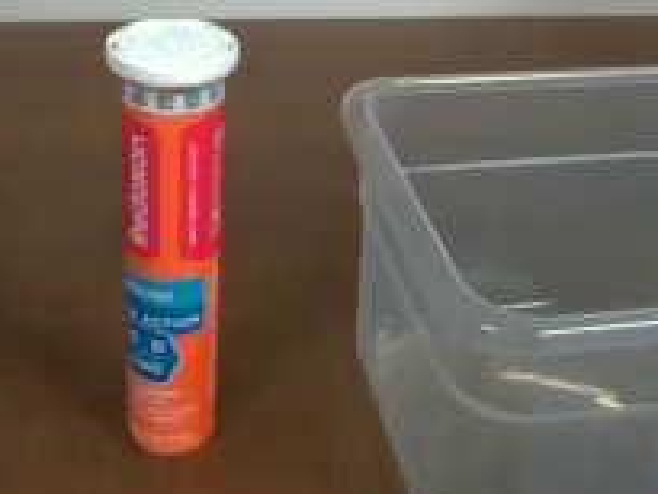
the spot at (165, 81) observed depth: 25.8 cm.
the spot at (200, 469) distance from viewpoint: 33.4 cm.
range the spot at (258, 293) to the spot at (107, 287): 5.8 cm.
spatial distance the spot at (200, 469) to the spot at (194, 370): 3.4 cm.
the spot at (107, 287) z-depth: 40.5 cm.
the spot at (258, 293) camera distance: 40.8 cm.
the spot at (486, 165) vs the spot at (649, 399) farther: The spot at (486, 165).
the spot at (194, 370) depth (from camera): 32.3 cm.
